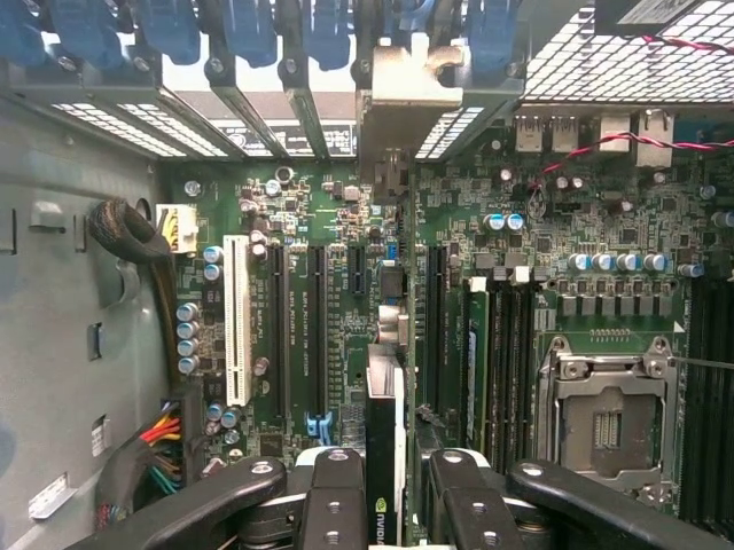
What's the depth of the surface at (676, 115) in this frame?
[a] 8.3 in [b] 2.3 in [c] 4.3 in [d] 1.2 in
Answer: a
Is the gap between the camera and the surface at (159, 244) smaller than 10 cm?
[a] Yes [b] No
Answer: b
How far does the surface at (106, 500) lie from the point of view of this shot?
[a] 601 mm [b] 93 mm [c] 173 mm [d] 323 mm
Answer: c
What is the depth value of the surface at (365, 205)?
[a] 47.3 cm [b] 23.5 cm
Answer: b
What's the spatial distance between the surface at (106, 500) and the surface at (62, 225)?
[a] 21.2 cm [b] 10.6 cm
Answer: b
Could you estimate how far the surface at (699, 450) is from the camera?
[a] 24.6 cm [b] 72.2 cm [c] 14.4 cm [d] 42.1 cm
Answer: a
